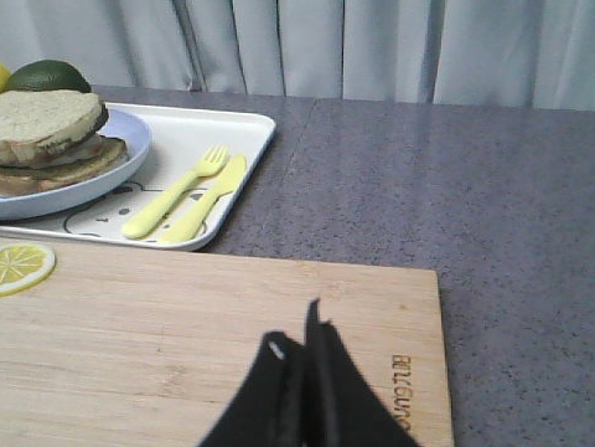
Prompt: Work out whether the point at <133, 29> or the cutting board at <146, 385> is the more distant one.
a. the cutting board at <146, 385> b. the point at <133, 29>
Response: b

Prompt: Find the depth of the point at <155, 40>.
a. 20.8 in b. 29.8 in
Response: b

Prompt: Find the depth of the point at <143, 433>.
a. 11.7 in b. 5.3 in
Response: a

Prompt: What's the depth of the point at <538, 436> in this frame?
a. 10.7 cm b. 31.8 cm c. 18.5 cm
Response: b

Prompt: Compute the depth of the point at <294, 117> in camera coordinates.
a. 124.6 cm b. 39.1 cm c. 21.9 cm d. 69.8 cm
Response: d

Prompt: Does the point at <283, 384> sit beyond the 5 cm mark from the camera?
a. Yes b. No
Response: a

